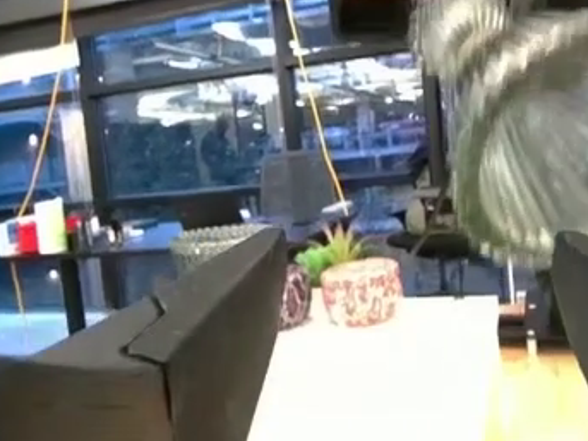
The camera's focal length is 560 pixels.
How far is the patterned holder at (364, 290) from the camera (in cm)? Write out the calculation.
Actual size ≈ 5.7 cm
Opposite edges: (325, 298), (399, 288)
Apparent size = √((399 - 325)² + (298 - 288)²) = 75 px
Depth = focal length · actual size / apparent size = 560 · 5.7 / 75 = 42.6 cm
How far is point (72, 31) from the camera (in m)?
3.760
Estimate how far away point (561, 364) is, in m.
0.687
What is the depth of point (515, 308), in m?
0.877
